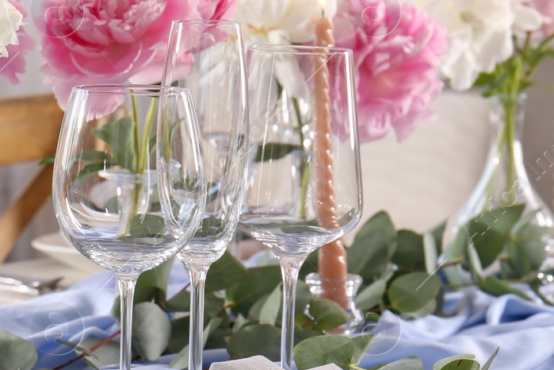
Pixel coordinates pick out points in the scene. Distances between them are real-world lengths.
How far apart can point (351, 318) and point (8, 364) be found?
0.31m

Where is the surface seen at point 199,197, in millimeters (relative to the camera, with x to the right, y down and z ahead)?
(-44, 7, 703)

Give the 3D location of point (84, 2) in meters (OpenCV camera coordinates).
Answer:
(-0.15, -0.14, 0.99)

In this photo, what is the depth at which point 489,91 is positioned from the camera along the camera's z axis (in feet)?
4.71

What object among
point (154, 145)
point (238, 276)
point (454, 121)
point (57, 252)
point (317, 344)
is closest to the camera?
point (154, 145)

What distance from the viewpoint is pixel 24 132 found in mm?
2075

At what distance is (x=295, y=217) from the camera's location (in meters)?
0.83

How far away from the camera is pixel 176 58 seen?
77cm

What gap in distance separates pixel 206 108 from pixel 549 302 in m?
0.66

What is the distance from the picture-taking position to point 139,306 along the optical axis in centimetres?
100

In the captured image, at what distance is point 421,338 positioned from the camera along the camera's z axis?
1.10 m

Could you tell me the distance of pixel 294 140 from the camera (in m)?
0.81

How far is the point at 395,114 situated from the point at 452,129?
1.14 m

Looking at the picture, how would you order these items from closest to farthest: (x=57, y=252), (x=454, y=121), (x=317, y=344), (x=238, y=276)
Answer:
(x=317, y=344) < (x=238, y=276) < (x=57, y=252) < (x=454, y=121)

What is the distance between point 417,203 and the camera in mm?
2240

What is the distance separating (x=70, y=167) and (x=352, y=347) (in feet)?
0.83

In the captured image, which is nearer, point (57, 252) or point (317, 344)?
point (317, 344)

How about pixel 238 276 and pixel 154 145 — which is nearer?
pixel 154 145

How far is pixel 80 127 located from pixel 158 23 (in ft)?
1.05

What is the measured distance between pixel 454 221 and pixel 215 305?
52cm

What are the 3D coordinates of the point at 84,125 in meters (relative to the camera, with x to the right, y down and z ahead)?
(-0.11, -0.03, 0.69)

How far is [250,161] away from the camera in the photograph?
812mm

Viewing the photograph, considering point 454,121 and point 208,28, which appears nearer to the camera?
point 208,28
